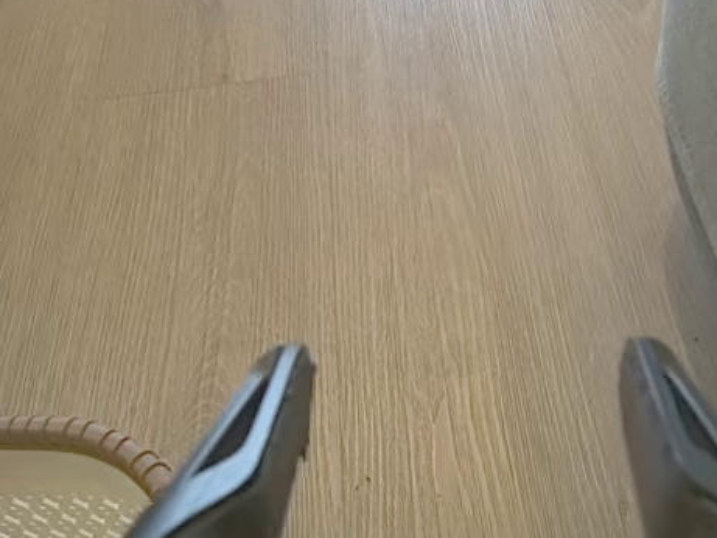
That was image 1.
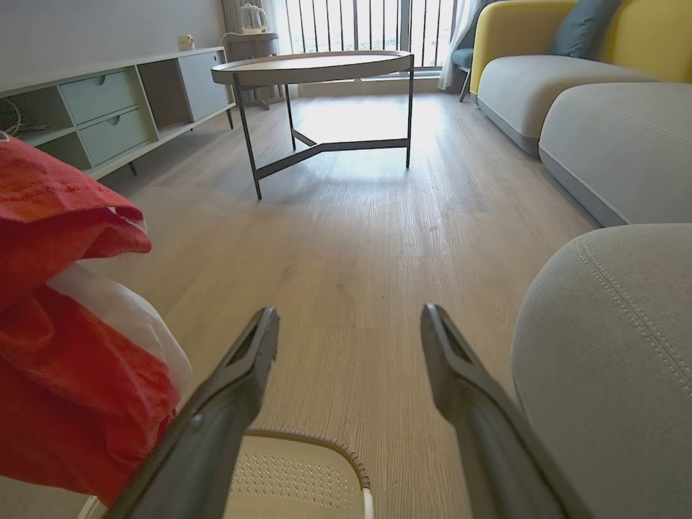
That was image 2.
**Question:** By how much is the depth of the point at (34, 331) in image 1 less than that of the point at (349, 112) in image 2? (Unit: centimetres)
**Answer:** 209.8

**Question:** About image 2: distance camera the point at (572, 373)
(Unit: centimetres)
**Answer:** 36.7

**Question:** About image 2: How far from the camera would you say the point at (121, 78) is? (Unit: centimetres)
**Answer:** 144.9

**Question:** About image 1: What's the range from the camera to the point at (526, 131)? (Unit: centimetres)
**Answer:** 51.8

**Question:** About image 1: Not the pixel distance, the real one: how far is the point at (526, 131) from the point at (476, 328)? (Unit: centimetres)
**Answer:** 15.8

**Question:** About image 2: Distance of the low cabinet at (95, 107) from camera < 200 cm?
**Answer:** yep

